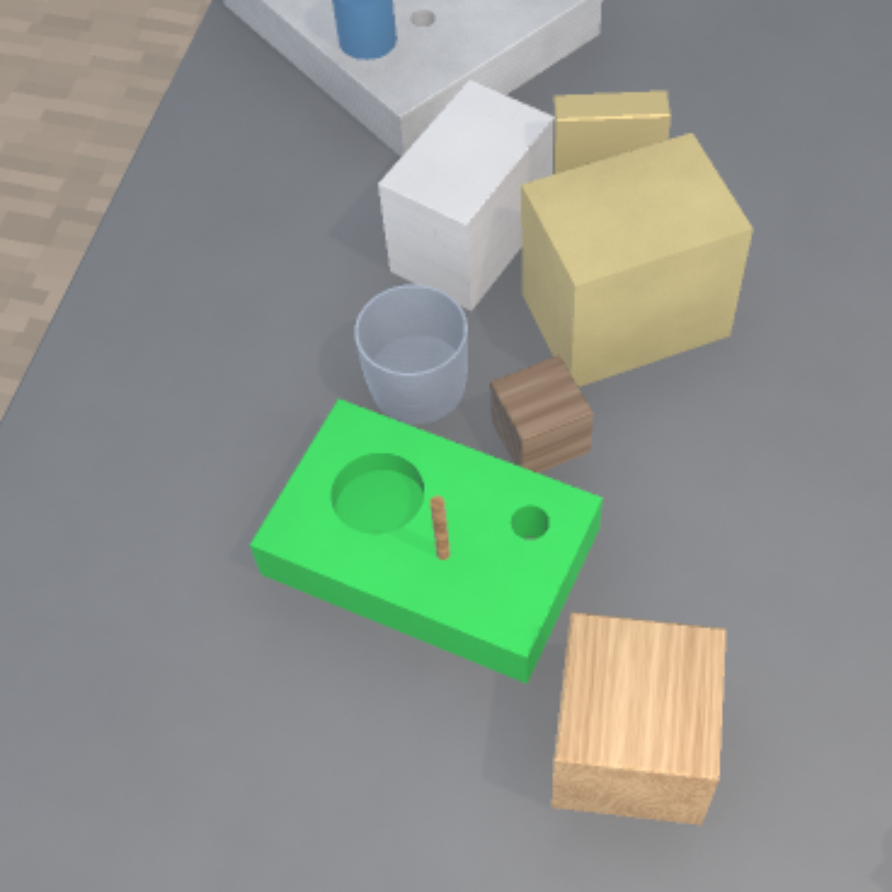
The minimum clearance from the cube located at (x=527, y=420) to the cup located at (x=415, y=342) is 15 millimeters.
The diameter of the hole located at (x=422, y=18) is 12 millimeters.
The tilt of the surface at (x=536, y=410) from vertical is 90 degrees.
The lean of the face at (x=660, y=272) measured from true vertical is 1 degree.
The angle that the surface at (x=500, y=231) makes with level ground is 90 degrees.
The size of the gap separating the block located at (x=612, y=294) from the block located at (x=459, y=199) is 14 millimeters.
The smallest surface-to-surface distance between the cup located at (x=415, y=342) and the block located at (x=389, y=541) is 11 millimeters.
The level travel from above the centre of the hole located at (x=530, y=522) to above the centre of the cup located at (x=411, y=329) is 95 millimeters.
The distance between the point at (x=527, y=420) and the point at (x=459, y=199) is 100 millimeters.
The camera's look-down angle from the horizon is 58 degrees.
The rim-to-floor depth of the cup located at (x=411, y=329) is 32 millimeters.
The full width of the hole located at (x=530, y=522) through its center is 15 millimeters.
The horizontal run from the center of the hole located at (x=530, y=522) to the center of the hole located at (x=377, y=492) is 61 millimeters.
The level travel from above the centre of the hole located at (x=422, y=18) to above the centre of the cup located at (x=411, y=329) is 197 millimeters.
